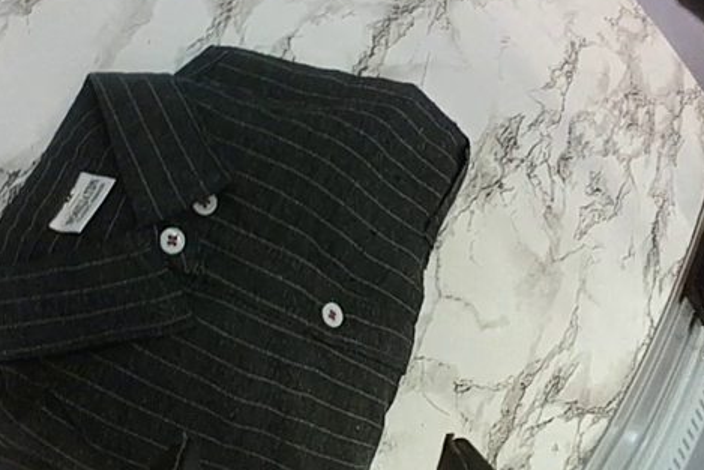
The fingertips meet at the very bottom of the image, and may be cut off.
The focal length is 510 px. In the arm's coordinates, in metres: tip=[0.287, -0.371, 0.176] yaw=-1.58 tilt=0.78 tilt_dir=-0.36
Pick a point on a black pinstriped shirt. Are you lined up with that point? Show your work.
Black pinstriped shirt: pixel (251, 332)
Going straight down, the gripper lands at: (232, 406)
Offset right in the picture ≈ 0.008 m
Offset up in the picture ≈ 0.032 m
Picture right, in the arm's axes = (cos(yaw), sin(yaw)) = (cos(-1.58), sin(-1.58)) = (-0.009, -1.000)
Picture up, in the arm's axes = (-sin(yaw), cos(yaw)) = (1.000, -0.009)
Move = offset right × picture right + offset up × picture up = 0.008 × (-0.009, -1.000) + 0.032 × (1.000, -0.009) = (0.032, -0.008) m
Goal = tip + move = (0.287, -0.371) + (0.032, -0.008) = (0.319, -0.379) m
Distance to move = √(0.032² + (-0.008)²) = 0.033 m
Lined up (within 0.02 m)? 0.033 ≥ 0.02, so no
